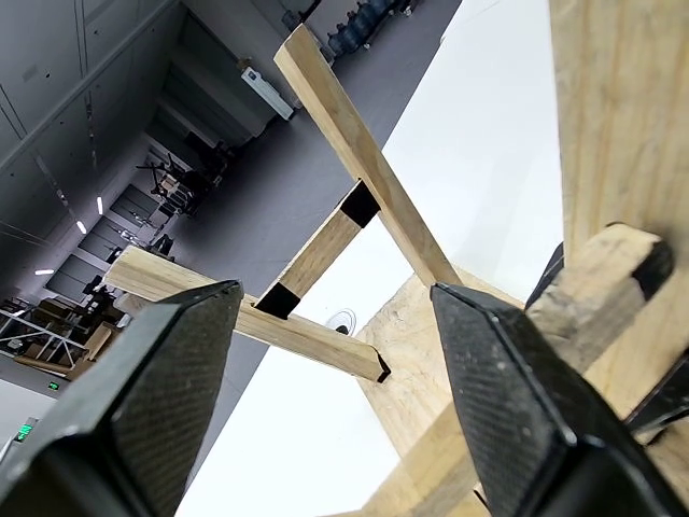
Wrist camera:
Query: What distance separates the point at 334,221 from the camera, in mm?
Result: It's roughly 199 millimeters from the lens.
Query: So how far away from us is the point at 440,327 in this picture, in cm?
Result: The depth is 9.3 centimeters.
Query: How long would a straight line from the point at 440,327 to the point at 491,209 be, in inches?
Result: roughly 10.0 inches
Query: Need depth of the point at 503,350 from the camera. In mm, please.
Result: It's roughly 61 millimeters from the lens.
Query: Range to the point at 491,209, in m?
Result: The point at 491,209 sits about 0.309 meters away.
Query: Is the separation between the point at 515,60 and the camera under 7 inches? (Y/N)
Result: N.
